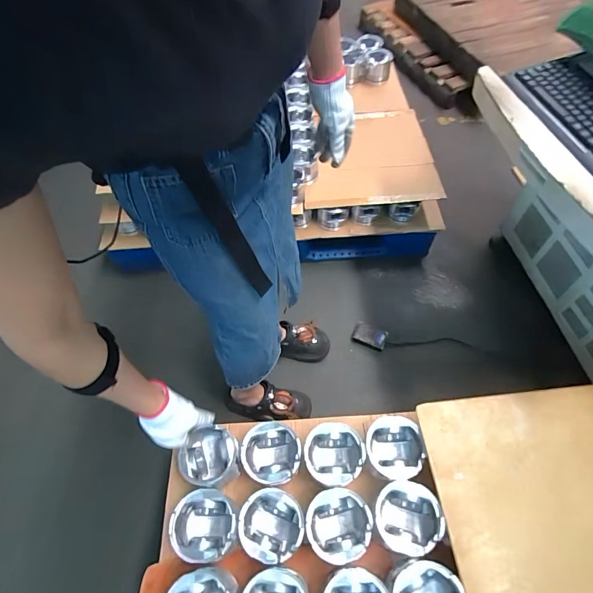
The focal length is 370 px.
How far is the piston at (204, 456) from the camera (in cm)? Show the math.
Opposite edges: (176, 456), (238, 456)
Real size ≈ 12.5 cm
Size in the image = 238 − 176 = 62 px
Distance = focal length × real size / size in the image = 370 × 12.5 / 62 = 74.6 cm
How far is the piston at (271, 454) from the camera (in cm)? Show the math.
Opposite edges: (271, 422), (271, 486)
Real size ≈ 12.6 cm
Size in the image = 486 − 422 = 64 px
Distance = focal length × real size / size in the image = 370 × 12.6 / 64 = 72.8 cm
